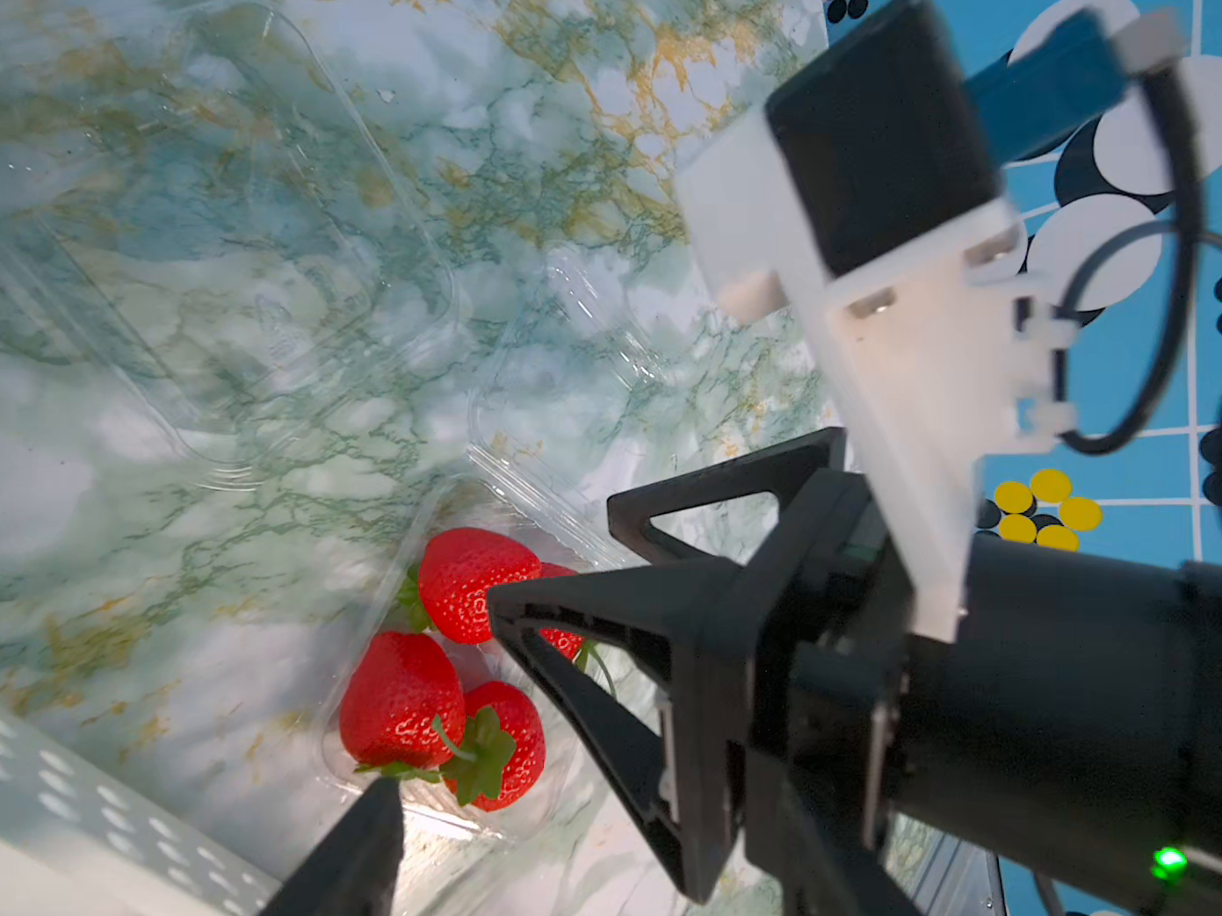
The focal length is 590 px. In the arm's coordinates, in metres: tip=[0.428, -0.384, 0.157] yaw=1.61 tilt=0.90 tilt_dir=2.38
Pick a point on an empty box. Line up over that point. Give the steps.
Empty box: at (218, 252)
Going straight down, the gripper lands at: (301, 673)
Error right in the image ≈ -0.031 m
Error up in the image ≈ 0.125 m
Image right, in the arm's axes = (cos(yaw), sin(yaw)) = (cos(1.61), sin(1.61)) = (-0.039, 0.999)
Image up, in the arm's axes = (-sin(yaw), cos(yaw)) = (-0.999, -0.039)
Move = error right * image right + error up * image up = -0.031 * (-0.039, 0.999) + 0.125 * (-0.999, -0.039) = (-0.124, -0.036) m
Goal = tip + move = (0.428, -0.384) + (-0.124, -0.036) = (0.304, -0.420) m
Length of the move = sqrt((-0.124)^2 + (-0.036)^2) = 0.129 m
Lined up before the move (within 0.02 m)? 0.129 >= 0.02, so no
